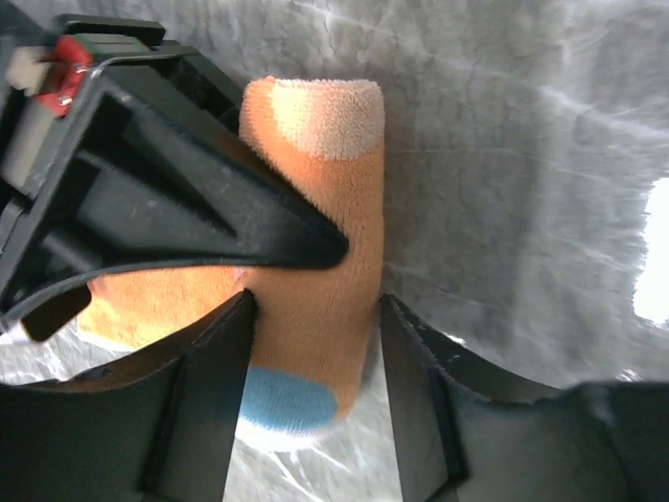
lens-to-point at (x=465, y=197) distance: 13.5 cm.
further back: the point at (x=215, y=329) or the point at (x=451, y=73): The point at (x=451, y=73).
nearer the camera, the point at (x=555, y=279) or the point at (x=457, y=480): The point at (x=457, y=480).
distance from the point at (x=451, y=73) to the point at (x=555, y=279): 7.3 cm.
est. distance the point at (x=465, y=197) to the point at (x=252, y=162): 7.0 cm.
the point at (x=285, y=162) z distance from camera: 12.0 cm.
